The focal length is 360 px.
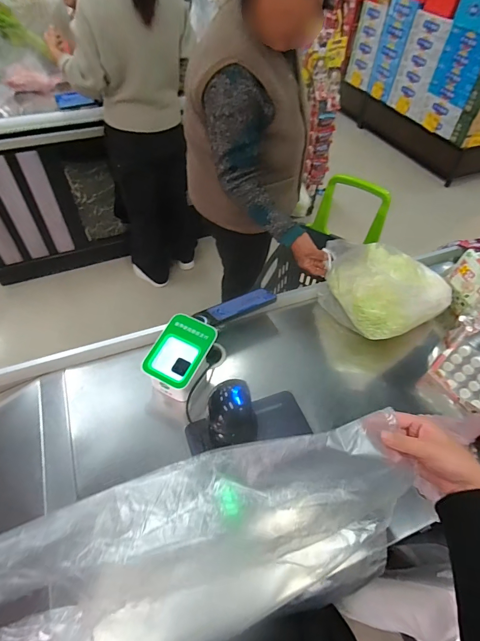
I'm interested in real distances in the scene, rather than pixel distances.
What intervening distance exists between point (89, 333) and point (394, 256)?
6.417 ft

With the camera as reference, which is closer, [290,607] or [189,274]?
[290,607]

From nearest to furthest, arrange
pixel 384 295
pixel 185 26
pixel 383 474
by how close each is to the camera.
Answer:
pixel 383 474 < pixel 384 295 < pixel 185 26

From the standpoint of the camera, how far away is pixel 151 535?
1.322ft

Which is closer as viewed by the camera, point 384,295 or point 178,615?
point 178,615

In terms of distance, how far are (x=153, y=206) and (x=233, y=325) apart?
1.292 meters

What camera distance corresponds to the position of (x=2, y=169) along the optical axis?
170.6 centimetres

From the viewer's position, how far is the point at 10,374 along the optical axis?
2.467ft

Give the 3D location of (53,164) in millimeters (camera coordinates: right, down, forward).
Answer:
(-928, -779, 1801)

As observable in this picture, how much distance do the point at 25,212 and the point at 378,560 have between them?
213.5 centimetres

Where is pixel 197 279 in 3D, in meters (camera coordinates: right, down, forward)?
(-0.252, -0.240, 2.135)

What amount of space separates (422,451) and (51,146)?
1.976 meters

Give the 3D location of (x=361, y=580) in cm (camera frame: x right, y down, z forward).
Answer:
(19.0, 40.6, 56.4)

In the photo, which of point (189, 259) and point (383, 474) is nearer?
point (383, 474)

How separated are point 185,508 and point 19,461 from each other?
0.420m

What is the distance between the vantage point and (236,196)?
94.6 cm

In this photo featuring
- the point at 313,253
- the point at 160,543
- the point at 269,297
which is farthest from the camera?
the point at 313,253

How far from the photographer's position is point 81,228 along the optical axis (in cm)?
211.7

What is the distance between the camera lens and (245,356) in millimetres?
821

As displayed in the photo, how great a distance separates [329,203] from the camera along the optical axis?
1362mm

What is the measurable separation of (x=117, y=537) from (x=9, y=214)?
198.8cm

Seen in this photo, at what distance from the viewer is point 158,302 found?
86.22 inches

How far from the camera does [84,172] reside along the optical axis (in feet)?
6.130
